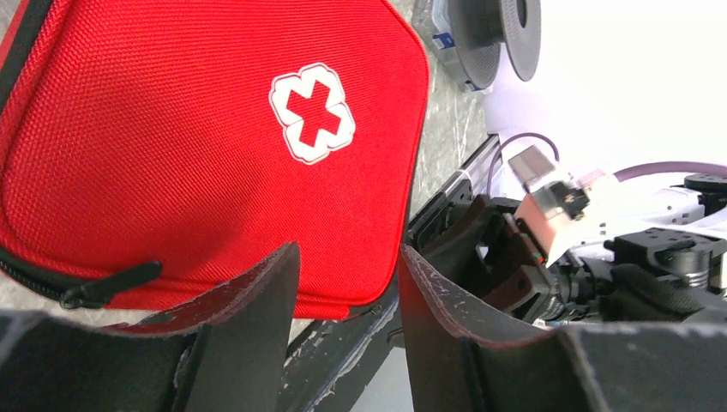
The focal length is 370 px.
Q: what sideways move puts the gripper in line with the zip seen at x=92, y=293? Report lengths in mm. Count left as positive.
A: 98
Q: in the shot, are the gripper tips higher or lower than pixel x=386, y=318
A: higher
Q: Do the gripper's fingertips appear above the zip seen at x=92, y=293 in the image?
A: yes
